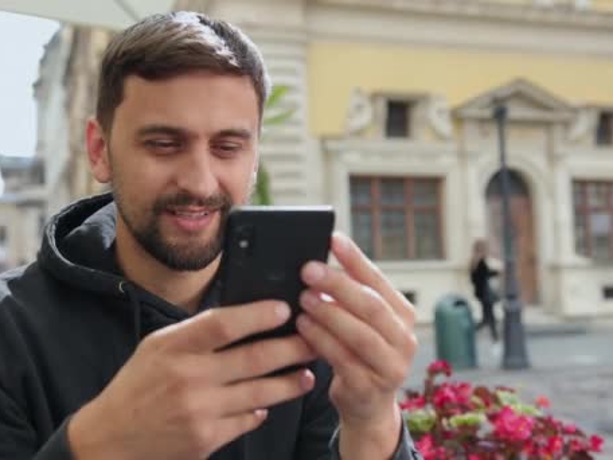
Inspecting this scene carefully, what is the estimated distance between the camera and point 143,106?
1.25 meters

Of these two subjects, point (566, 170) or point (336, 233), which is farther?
point (566, 170)

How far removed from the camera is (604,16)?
17042mm

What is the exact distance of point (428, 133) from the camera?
52.1 feet

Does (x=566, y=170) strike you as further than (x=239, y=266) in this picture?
Yes

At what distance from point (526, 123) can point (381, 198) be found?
373 centimetres

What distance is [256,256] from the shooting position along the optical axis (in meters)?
0.98

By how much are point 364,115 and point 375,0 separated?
2.41 m

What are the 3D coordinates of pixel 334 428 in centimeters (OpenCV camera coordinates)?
(6, 42, 159)

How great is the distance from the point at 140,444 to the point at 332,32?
48.9ft

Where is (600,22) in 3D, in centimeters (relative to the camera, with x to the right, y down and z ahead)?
(661, -468, 1704)

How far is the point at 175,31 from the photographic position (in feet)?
4.29

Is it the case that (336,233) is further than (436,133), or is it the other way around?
(436,133)

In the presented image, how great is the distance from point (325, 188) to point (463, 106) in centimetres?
355

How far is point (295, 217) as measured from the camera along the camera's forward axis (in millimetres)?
984

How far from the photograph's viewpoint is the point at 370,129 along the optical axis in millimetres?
15447

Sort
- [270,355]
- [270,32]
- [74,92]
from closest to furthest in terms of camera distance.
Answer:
1. [270,355]
2. [270,32]
3. [74,92]

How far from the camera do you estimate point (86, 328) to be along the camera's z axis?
1.39 m

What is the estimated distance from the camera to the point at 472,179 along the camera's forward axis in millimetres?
15974

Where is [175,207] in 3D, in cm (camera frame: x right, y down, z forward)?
(-23, -4, 131)

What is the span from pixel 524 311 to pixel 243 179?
15.9m

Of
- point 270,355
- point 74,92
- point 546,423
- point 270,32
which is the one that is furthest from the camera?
point 74,92

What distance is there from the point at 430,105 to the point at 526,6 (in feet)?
10.7
